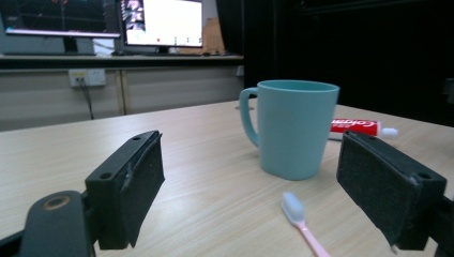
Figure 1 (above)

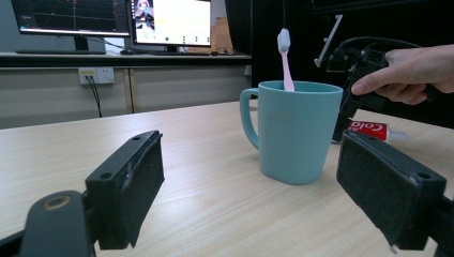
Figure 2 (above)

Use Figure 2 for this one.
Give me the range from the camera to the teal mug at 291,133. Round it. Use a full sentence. Along the camera's viewing axis, the teal mug at 291,133 is 0.23 meters out.
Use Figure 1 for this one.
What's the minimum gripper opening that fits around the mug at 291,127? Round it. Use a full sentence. Edge to edge, the mug at 291,127 spans 0.11 meters.
